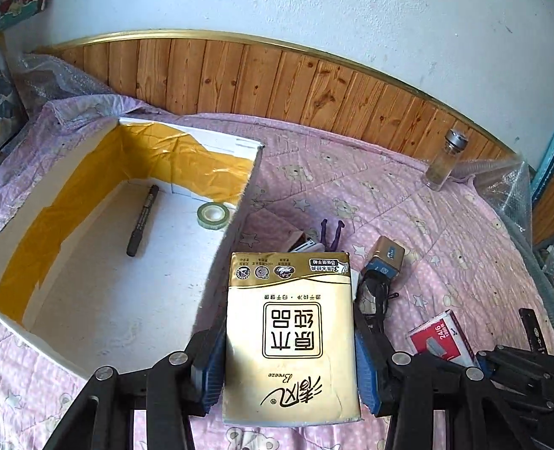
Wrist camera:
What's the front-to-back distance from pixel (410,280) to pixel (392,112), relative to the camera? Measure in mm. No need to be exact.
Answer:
about 253 millimeters
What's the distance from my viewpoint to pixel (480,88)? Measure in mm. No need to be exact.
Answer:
about 530 millimeters
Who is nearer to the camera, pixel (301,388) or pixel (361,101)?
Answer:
pixel (301,388)
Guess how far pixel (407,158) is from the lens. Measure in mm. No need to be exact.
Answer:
about 694 millimeters
